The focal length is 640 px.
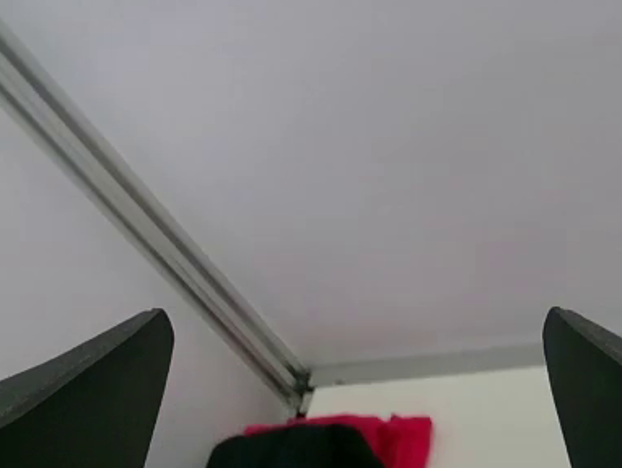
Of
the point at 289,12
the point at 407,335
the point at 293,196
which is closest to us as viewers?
the point at 289,12

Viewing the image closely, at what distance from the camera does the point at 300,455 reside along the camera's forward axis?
43.4 cm

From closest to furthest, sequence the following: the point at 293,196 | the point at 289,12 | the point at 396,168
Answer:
the point at 289,12, the point at 396,168, the point at 293,196

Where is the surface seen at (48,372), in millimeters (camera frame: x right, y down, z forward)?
(-43, 23, 107)

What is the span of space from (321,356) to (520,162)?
1.009 ft

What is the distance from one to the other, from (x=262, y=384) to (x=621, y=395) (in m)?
0.561

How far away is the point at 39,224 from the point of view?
485mm

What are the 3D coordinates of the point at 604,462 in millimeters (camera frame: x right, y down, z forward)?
(52, 40, 108)

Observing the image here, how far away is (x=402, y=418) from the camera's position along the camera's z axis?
0.489 metres

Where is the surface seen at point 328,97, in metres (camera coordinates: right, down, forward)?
(0.012, -0.088, 0.418)

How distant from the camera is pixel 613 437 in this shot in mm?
104

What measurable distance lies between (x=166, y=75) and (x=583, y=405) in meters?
0.391

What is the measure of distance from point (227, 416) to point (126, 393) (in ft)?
1.610

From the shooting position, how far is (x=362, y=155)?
0.442 m

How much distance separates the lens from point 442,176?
0.431 metres

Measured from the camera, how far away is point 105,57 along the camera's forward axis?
45.8 centimetres

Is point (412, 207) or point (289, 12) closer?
point (289, 12)

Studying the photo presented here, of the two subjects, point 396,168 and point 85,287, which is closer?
point 396,168

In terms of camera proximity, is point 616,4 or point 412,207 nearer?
point 616,4

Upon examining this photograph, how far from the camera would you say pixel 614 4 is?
0.320m

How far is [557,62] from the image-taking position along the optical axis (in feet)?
1.152

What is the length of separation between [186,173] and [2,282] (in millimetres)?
151

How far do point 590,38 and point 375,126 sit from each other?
143 millimetres
